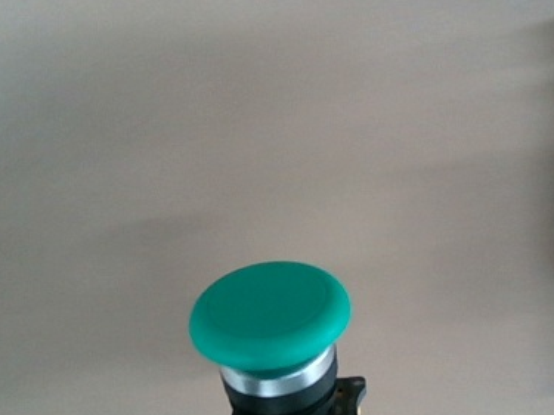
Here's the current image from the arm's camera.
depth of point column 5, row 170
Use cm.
Maybe 24.4 centimetres.
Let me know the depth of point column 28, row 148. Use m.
Estimated at 0.239 metres.
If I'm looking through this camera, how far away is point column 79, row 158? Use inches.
Around 9.5 inches.
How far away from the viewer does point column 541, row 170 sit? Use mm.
Estimated at 234 millimetres.
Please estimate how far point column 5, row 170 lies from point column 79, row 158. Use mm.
Roughly 31 millimetres in a straight line.
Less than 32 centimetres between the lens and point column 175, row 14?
yep
